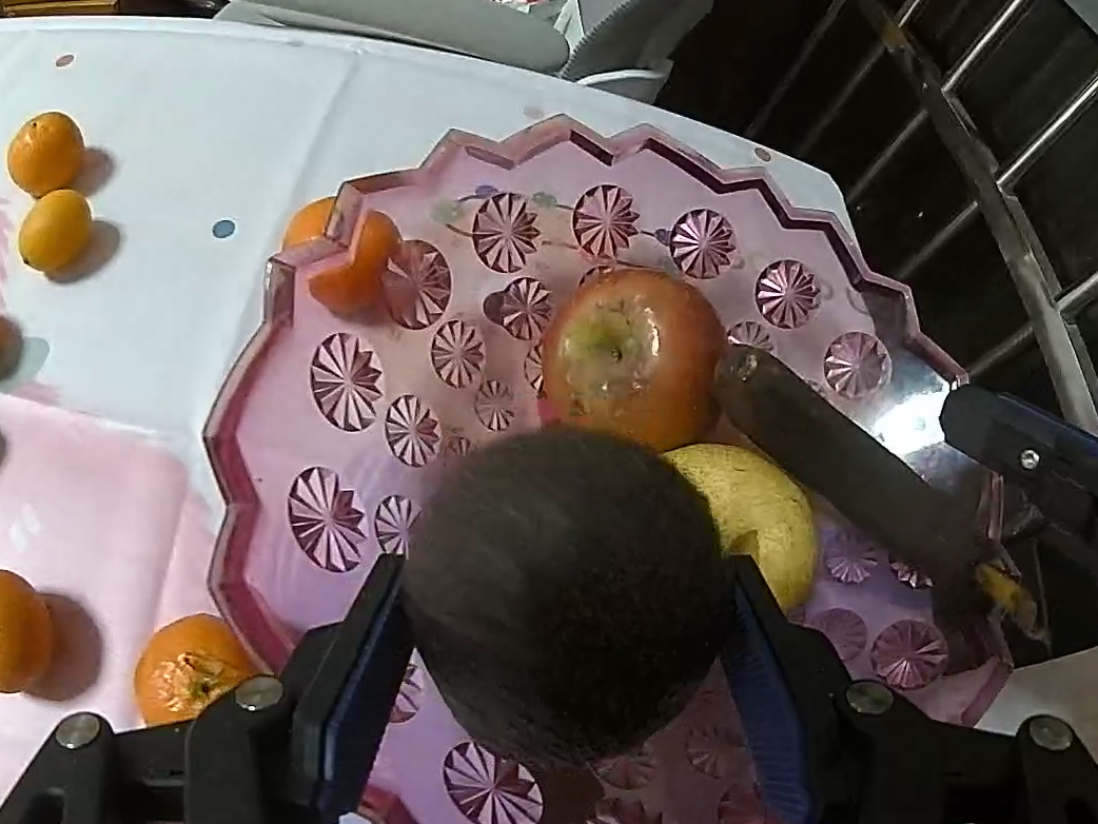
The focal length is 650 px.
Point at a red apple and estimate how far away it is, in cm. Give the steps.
Position in the image: (633, 350)
Endpoints: (549, 327), (712, 378)
Size in the image = sqrt((712 - 549)^2 + (378 - 327)^2) = 171 px
True size: about 5.7 cm
Depth = focal length * true size / size in the image = 650 * 5.7 / 171 = 21.7 cm
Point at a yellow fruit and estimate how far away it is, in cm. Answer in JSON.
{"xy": [54, 235], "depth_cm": 19.8}
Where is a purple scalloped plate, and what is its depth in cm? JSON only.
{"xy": [335, 420], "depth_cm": 18.0}
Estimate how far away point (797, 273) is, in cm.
26.0
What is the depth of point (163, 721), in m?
0.139
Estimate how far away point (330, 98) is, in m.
0.299
